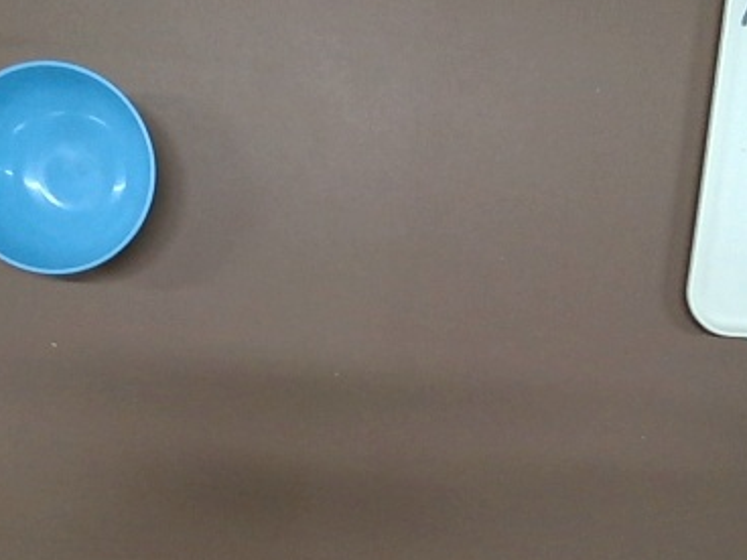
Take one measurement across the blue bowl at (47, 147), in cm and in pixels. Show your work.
Real size ~ 13.5 cm
Edges: (50, 61), (50, 272)
Apparent size = 272 - 61 = 211 px
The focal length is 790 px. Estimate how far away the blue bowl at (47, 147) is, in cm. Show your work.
Depth = focal length * real size / apparent size = 790 * 13.5 / 211 = 50.5 cm
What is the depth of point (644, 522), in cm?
59.8
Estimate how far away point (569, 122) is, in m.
0.552
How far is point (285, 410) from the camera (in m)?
0.581
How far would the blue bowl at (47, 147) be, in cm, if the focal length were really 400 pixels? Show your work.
Depth = focal length * real size / apparent size = 400 * 13.5 / 211 = 25.6 cm
